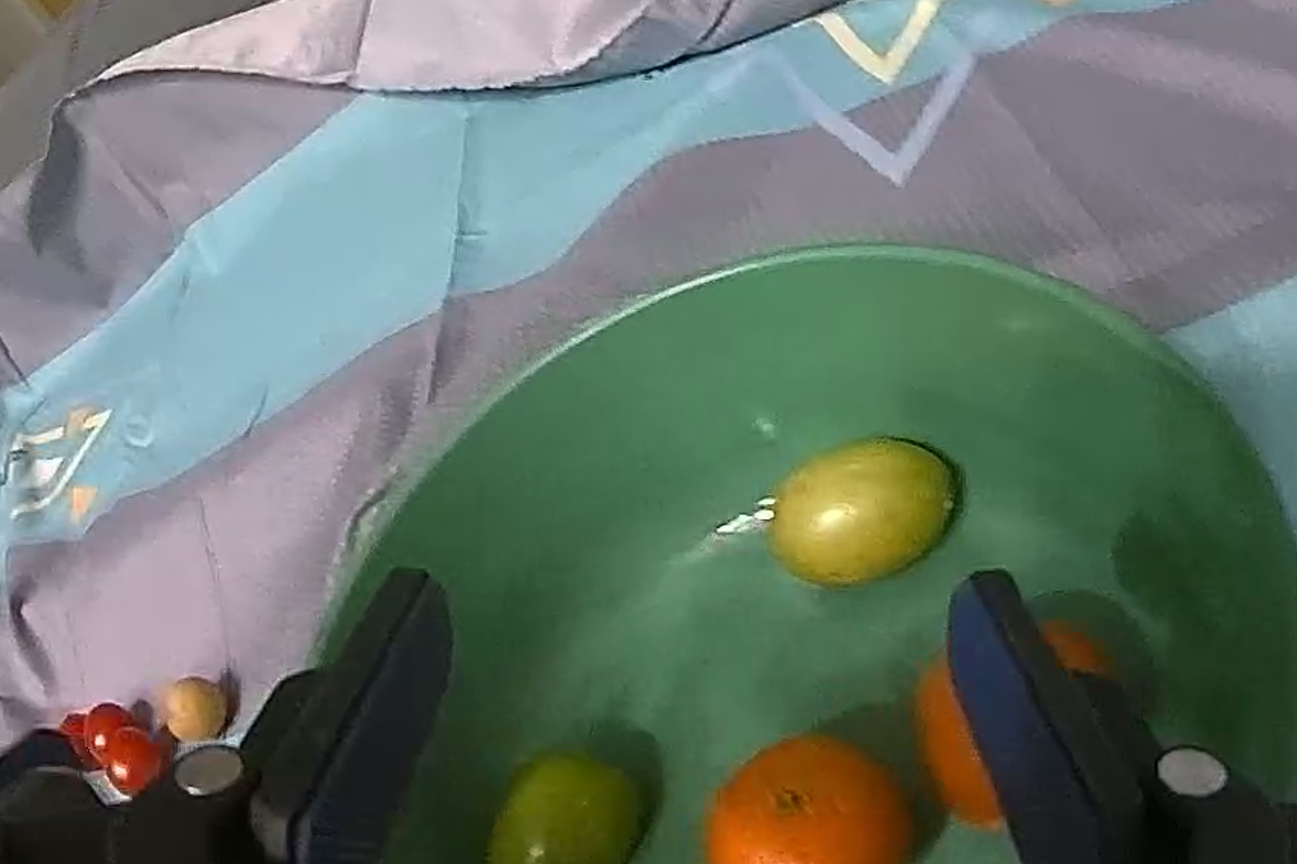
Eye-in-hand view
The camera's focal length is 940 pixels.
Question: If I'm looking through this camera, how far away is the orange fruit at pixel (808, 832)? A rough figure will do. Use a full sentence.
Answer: From the viewpoint of this photo, the orange fruit at pixel (808, 832) is 17 cm away.

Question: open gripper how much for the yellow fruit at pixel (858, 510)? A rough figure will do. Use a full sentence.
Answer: The yellow fruit at pixel (858, 510) is approximately 3 cm in width.

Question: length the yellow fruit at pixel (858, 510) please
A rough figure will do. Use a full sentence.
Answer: In real life, the yellow fruit at pixel (858, 510) is about 5 cm long.

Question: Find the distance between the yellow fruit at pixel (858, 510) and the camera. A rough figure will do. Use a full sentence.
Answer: The yellow fruit at pixel (858, 510) lies at roughly 22 cm from the camera.

